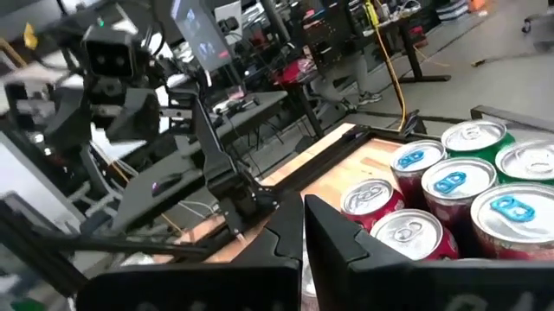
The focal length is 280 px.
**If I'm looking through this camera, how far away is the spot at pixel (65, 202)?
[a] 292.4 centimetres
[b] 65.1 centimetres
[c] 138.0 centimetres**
a

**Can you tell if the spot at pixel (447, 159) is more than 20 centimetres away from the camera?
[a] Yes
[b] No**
a

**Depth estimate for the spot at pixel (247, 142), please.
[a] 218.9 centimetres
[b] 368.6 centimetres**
b

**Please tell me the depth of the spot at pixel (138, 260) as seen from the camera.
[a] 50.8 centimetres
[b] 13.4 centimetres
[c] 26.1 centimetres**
a

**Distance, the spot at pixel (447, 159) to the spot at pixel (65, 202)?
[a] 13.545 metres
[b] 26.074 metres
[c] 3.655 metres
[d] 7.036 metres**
c

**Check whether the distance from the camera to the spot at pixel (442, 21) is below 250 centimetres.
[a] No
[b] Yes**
a

